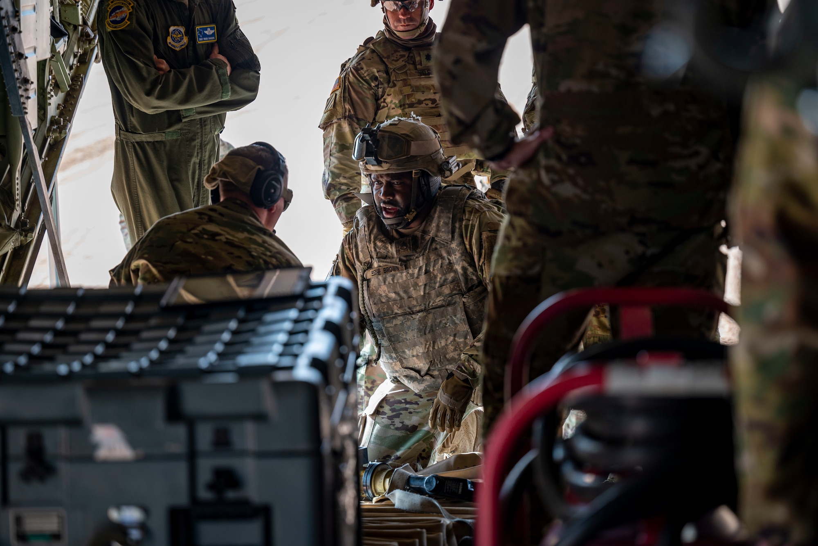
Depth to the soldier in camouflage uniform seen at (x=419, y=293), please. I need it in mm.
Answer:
Estimated at 3352 mm.
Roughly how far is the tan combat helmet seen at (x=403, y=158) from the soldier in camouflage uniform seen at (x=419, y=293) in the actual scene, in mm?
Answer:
Somewhere around 375 mm.
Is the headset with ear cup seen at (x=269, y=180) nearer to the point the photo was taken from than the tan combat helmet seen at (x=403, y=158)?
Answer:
yes
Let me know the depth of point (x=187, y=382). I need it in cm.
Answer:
I'd estimate 187.3 cm.
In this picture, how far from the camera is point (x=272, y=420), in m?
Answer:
About 1.872 m from the camera.
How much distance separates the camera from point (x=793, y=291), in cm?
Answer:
Close to 159.2 cm.
